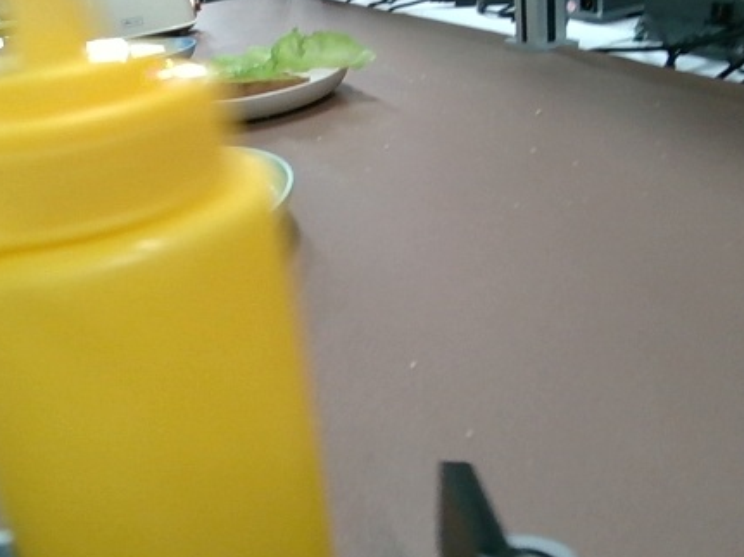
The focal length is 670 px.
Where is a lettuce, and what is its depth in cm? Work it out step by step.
Position in the image: (299, 52)
Edges: (212, 62), (359, 44)
Span in pixels = sqrt((359 - 212)**2 + (62 - 44)**2) = 148 px
Actual span ~ 14.4 cm
Distance from the camera = focal length * actual span / span in pixels = 670 * 14.4 / 148 = 65.2 cm
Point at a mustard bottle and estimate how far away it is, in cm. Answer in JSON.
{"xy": [92, 262], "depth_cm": 5.8}
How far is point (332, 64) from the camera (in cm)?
63.6
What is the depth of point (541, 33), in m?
0.70
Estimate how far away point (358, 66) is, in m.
0.63
